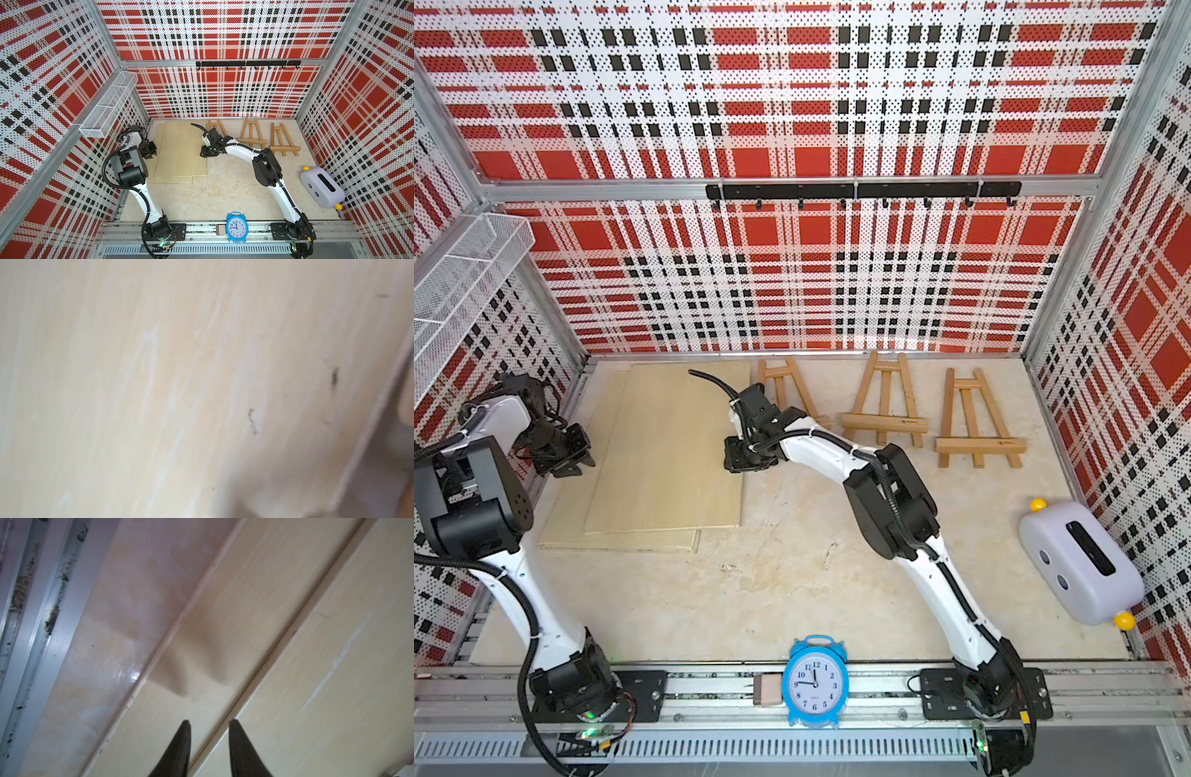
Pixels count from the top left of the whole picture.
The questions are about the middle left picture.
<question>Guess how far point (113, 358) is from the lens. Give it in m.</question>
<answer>The camera is 0.143 metres from point (113, 358).</answer>
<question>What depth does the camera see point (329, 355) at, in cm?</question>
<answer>Approximately 8.8 centimetres.</answer>
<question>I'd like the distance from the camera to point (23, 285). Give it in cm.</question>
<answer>Roughly 18.7 centimetres.</answer>
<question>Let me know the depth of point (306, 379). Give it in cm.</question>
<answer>The depth is 9.1 centimetres.</answer>
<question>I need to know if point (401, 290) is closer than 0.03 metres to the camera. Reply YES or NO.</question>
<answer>NO.</answer>
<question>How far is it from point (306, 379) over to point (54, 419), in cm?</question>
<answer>roughly 14.4 centimetres</answer>
